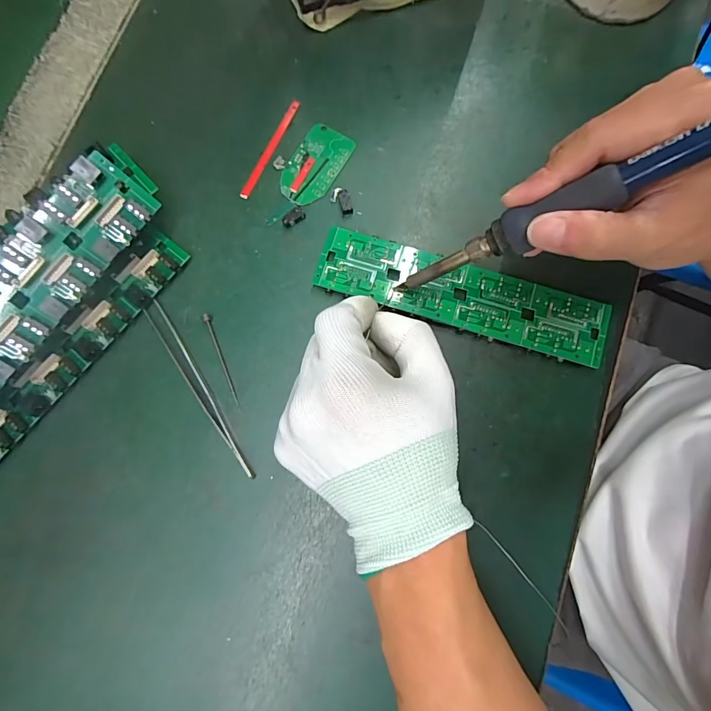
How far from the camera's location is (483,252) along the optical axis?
0.700 feet

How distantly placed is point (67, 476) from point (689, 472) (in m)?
0.429

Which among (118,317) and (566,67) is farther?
(566,67)

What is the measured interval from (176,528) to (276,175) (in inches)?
9.24

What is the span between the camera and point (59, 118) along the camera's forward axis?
283mm

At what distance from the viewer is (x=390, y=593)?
7.30 inches

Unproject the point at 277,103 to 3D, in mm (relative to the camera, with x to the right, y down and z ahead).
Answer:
(-55, -179, 288)

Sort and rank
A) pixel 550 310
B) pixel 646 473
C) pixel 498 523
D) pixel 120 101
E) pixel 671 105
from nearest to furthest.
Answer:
pixel 671 105, pixel 498 523, pixel 550 310, pixel 120 101, pixel 646 473

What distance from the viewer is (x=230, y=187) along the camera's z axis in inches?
10.83

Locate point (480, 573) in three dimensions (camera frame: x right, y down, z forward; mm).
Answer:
(66, 115, 211)

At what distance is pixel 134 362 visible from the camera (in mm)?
254

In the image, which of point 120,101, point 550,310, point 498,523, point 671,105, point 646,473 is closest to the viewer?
point 671,105

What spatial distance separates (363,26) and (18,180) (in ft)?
0.878

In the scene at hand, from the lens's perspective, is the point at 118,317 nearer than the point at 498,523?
No

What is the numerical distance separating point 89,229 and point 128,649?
23.7 centimetres

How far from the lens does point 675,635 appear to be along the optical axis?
27.3 cm

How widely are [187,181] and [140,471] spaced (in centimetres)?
19.3

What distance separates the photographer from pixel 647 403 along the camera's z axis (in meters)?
0.373

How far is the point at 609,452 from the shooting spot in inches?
14.27

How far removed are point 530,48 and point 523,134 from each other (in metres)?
0.070

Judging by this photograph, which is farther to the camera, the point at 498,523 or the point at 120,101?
the point at 120,101

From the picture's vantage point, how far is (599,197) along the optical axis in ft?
0.591

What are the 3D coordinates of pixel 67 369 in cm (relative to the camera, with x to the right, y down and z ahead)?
(-17.6, 0.8, 24.5)
